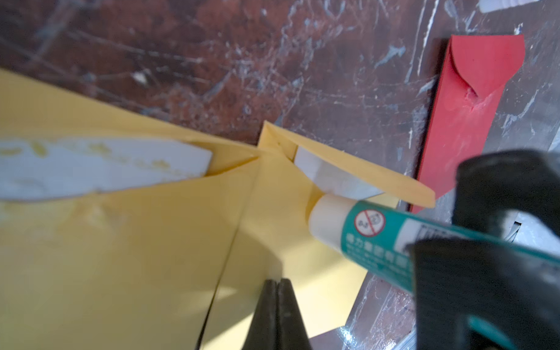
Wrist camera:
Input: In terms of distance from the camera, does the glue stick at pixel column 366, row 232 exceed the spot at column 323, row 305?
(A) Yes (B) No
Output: B
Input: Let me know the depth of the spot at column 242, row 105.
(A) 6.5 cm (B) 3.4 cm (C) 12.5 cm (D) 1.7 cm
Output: A
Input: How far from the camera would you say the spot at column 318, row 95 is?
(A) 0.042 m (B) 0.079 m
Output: B
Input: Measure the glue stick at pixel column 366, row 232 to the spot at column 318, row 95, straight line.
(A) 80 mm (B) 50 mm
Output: B
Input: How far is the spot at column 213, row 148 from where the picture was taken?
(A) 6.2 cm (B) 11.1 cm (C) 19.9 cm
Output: A
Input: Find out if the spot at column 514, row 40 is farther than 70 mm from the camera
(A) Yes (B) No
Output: A
